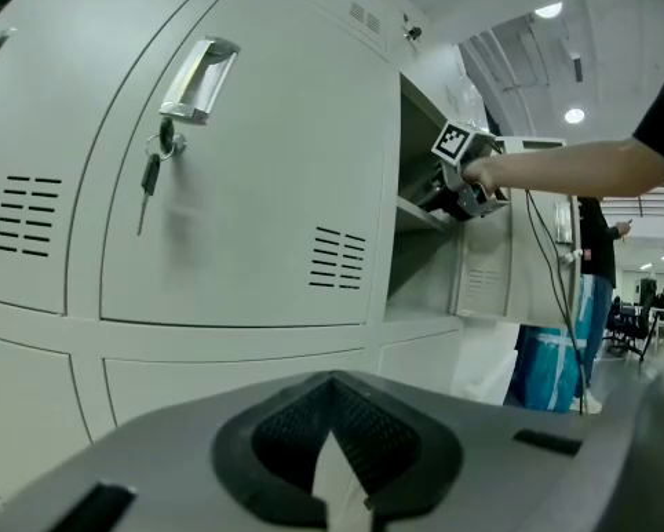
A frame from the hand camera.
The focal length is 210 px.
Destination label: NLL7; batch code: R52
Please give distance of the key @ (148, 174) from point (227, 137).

The segment joining the key @ (148, 174) and point (227, 137) has a length of 8.1cm.

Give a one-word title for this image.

Lockers

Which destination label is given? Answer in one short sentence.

The destination label is NLL7.

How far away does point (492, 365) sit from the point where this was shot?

From the viewpoint of this photo, point (492, 365) is 45.0cm away.

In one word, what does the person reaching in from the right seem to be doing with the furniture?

Opening

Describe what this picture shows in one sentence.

A gripper's black jaws point towards a bank of pale metal lockers, while someone's arm holds another device with a black-and-white square marker beside an open locker.

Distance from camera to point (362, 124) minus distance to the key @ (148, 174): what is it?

Relative to the camera, point (362, 124) is deeper than the key @ (148, 174) by 13.8cm.

